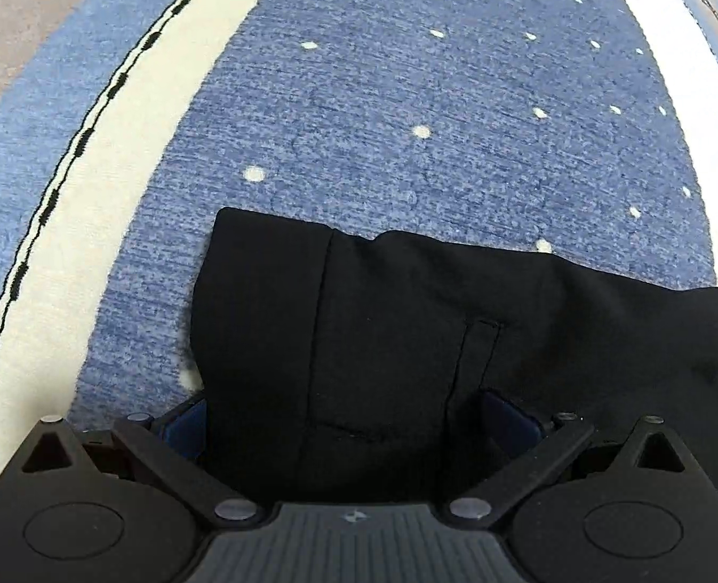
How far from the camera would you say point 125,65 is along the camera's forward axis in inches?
7.14

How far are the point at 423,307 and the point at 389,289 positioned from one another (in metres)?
0.015

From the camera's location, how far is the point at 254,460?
0.129 m

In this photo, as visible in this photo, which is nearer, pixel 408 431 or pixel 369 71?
pixel 408 431

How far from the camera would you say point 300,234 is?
0.484 ft

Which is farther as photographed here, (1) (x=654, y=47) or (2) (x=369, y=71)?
(1) (x=654, y=47)

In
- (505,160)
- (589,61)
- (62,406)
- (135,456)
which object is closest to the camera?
(135,456)

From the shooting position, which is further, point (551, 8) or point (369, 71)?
point (551, 8)

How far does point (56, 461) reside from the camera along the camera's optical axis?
0.073m

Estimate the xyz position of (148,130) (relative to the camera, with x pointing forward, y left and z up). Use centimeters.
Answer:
(17.2, 10.7, 8.3)

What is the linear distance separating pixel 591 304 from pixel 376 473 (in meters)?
0.119

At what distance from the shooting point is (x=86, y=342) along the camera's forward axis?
0.457 feet

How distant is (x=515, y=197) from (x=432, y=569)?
183 millimetres

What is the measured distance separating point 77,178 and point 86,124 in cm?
3.6

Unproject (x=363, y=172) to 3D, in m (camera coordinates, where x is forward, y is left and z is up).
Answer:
(0.182, -0.002, 0.056)

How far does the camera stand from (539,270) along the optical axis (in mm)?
163

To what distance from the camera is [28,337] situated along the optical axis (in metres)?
0.134

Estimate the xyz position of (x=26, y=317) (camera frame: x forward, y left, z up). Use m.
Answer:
(0.136, 0.152, -0.012)

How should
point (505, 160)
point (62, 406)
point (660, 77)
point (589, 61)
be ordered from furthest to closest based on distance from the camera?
1. point (660, 77)
2. point (589, 61)
3. point (505, 160)
4. point (62, 406)

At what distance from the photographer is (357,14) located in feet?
0.710

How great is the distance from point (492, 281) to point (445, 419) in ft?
0.194

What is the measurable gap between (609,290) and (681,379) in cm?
7.1

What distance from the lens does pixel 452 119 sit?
200mm
